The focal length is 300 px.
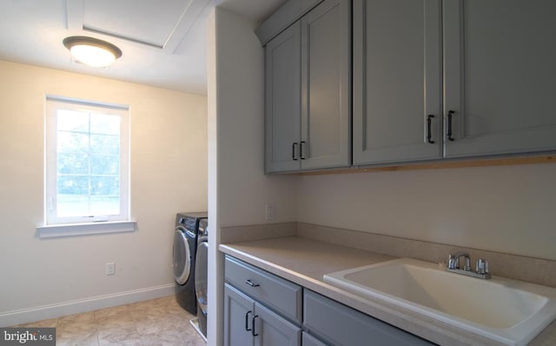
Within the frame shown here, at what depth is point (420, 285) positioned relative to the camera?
4.25 feet

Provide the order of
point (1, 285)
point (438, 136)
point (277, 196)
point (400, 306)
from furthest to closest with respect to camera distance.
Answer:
point (1, 285)
point (277, 196)
point (438, 136)
point (400, 306)

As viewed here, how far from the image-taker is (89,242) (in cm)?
302

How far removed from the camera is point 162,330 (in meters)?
2.60

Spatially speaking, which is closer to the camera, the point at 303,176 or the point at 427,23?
the point at 427,23

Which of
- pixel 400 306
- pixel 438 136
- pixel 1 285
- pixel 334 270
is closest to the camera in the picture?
pixel 400 306

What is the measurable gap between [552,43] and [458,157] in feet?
1.28

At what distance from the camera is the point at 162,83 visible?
3.28 m

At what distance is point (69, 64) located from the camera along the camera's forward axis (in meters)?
2.78

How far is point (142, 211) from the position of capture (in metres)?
3.30

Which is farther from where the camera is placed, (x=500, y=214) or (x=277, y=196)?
(x=277, y=196)

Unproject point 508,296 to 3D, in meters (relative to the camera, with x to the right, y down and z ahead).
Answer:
(0.79, 0.43, 1.04)

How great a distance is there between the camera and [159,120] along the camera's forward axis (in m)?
3.43

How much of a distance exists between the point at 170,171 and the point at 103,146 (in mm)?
720

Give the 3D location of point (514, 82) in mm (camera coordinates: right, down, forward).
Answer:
(710, -272, 906)

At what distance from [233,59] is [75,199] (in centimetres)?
227

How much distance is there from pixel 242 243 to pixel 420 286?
102 centimetres

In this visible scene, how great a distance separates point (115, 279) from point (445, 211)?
3160 mm

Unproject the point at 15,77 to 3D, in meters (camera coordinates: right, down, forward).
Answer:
(-2.35, -0.85, 2.70)

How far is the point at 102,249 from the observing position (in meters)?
3.08

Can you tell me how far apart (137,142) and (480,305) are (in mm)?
3250

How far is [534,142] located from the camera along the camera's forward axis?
859 millimetres

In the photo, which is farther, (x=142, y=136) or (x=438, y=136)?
(x=142, y=136)
